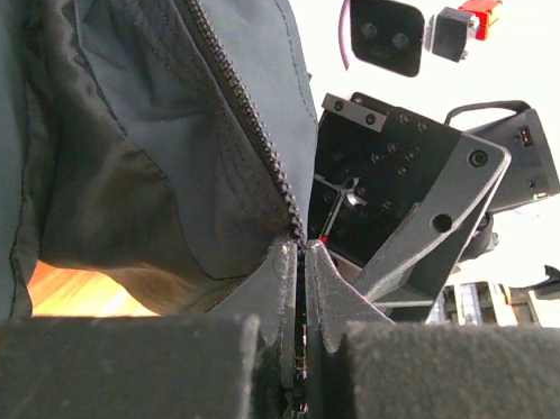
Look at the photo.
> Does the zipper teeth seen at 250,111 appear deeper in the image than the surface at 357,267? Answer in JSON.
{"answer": false}
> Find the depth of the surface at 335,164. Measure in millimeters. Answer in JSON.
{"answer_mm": 229}
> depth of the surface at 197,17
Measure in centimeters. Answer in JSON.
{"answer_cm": 14.3}
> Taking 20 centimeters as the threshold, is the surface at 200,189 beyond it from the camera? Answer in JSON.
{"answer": false}
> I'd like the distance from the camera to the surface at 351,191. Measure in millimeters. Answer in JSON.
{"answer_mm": 224}
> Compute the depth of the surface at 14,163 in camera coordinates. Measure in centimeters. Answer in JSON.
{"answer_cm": 18.0}
